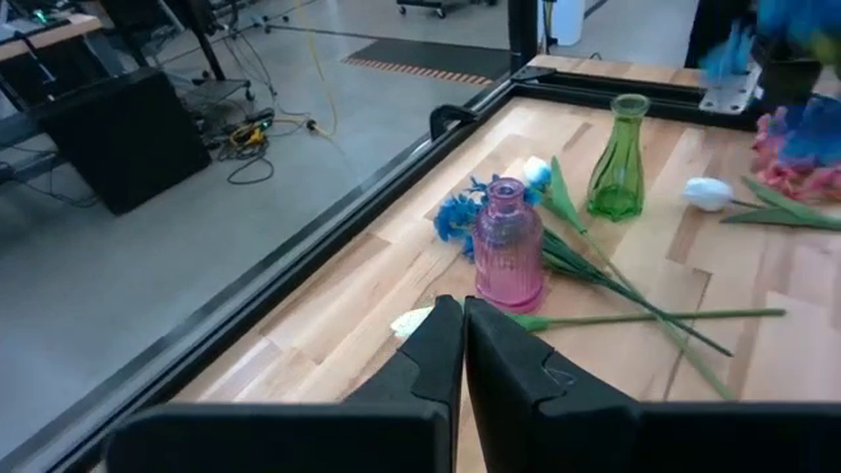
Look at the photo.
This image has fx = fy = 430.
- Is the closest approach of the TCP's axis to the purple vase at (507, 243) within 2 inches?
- nope
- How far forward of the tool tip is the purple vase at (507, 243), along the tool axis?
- 233 millimeters along the approach axis.
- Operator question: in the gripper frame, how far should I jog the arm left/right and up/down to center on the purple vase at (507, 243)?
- Move 58 millimeters to the right and 67 millimeters down.
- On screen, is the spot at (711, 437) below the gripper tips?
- Yep.
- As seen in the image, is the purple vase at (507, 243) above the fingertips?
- Yep.
